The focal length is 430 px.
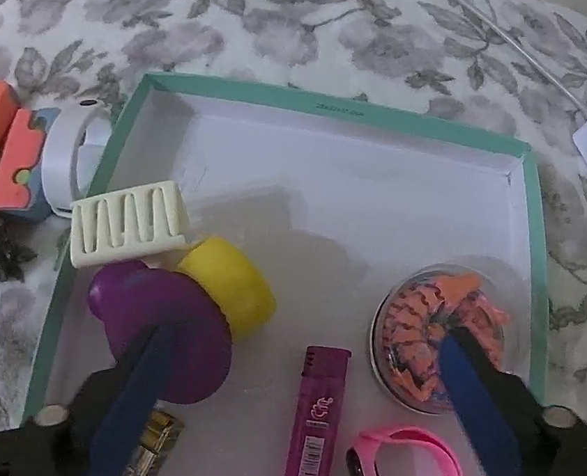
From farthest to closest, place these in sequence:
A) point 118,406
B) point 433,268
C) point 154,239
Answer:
point 433,268, point 154,239, point 118,406

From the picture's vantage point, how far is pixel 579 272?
8.91 inches

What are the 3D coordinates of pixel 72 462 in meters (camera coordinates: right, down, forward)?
(-0.041, 0.043, 0.065)

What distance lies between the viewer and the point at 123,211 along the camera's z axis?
0.564ft

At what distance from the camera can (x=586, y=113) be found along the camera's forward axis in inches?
10.53

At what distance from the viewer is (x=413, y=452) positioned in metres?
0.183

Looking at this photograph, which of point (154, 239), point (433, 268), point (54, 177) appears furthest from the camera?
point (433, 268)

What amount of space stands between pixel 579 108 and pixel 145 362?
0.349m

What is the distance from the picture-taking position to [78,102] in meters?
0.245

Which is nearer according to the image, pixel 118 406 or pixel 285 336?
pixel 118 406

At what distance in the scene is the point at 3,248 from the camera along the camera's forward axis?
0.620ft

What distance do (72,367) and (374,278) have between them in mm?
160

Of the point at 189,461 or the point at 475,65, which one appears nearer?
the point at 189,461

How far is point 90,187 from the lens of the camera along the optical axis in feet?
0.639

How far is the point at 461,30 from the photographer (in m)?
0.298

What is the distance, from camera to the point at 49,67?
0.851 ft

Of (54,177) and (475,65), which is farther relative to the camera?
(475,65)

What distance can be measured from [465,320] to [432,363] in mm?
26

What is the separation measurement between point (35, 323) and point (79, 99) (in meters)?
0.145

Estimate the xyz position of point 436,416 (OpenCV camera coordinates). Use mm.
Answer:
(69, 89, 190)

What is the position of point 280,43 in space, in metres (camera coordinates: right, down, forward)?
(-0.009, -0.134, 0.275)

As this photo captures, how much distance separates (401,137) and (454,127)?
3.2 cm

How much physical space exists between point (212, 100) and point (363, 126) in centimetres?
8.8
